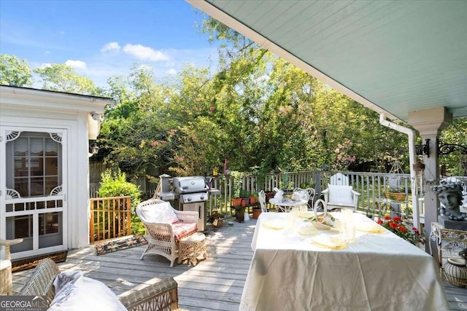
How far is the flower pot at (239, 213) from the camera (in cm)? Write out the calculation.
Opposite edges: (240, 205), (238, 222)
Physical size ≈ 40.3 cm
Size in the image = √((240 - 238)² + (222 - 205)²) = 17 px
Focal length ≈ 230 px
Distance from the camera = focal length × physical size / size in the image = 230 × 40.3 / 17 = 545.2 cm
